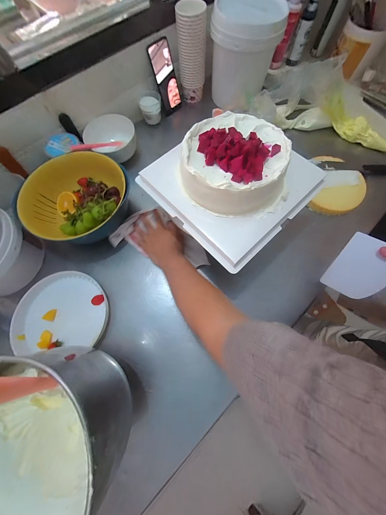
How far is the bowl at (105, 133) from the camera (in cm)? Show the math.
Edge pixels: (82, 138), (136, 138)
Actual span parallel to the image plane ≈ 16.5 cm
Span in the image = 136 - 82 = 54 px
Focal length ≈ 170 px
Distance = focal length * actual span / span in the image = 170 * 16.5 / 54 = 51.9 cm
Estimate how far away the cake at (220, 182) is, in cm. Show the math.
Edge pixels: (179, 162), (289, 162)
Actual span parallel to the image plane ≈ 19.9 cm
Span in the image = 289 - 179 = 110 px
Distance = focal length * actual span / span in the image = 170 * 19.9 / 110 = 30.8 cm
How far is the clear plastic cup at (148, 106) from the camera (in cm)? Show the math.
Edge pixels: (149, 91), (151, 125)
Actual span parallel to the image plane ≈ 11.7 cm
Span in the image = sqrt((151 - 149)^2 + (125 - 91)^2) = 34 px
Distance = focal length * actual span / span in the image = 170 * 11.7 / 34 = 58.5 cm
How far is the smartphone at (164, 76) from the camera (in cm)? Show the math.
Edge pixels: (155, 40), (174, 111)
Actual span parallel to the image plane ≈ 23.9 cm
Span in the image = sqrt((174 - 155)^2 + (111 - 40)^2) = 73 px
Distance = focal length * actual span / span in the image = 170 * 23.9 / 73 = 55.7 cm
